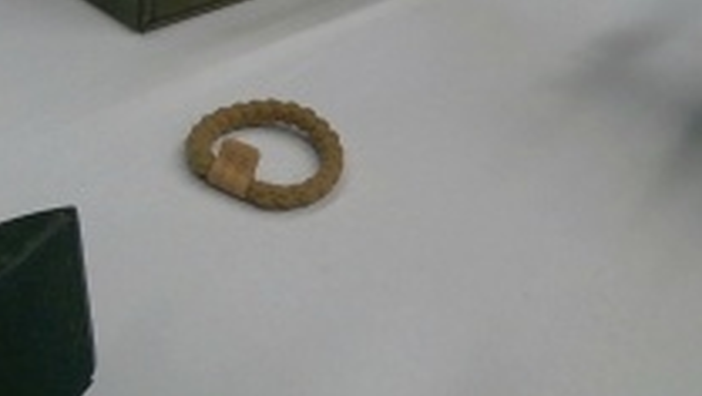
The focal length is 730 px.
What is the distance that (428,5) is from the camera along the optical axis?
0.41 meters

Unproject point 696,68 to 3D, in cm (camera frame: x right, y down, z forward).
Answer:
(20.3, -7.6, 41.7)

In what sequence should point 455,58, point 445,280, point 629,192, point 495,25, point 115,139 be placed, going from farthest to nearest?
point 495,25 → point 455,58 → point 629,192 → point 115,139 → point 445,280

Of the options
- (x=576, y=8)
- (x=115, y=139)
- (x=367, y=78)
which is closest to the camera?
(x=115, y=139)

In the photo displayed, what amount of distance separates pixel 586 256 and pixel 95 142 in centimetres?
18.4

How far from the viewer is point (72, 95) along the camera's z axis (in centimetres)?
28.2

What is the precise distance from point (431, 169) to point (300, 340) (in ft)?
0.34

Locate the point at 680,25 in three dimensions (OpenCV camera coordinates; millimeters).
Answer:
(214, -112, 461)

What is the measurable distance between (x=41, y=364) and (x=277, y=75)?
0.25 meters

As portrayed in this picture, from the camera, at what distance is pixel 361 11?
0.38 m

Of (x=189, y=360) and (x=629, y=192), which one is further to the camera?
(x=629, y=192)

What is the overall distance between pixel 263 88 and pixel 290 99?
1.2 cm

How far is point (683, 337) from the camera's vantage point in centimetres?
24.9

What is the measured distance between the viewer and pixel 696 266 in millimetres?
279

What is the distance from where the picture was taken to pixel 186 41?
327 millimetres

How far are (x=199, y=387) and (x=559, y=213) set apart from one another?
160mm

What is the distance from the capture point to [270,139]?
0.28 meters

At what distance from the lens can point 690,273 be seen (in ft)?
0.91

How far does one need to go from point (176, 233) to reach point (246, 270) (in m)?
0.03

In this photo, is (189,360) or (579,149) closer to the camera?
(189,360)

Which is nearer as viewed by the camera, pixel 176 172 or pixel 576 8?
pixel 176 172

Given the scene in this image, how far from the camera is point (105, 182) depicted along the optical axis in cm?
24.9

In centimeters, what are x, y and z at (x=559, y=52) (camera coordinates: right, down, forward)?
(11.6, -8.1, 39.8)
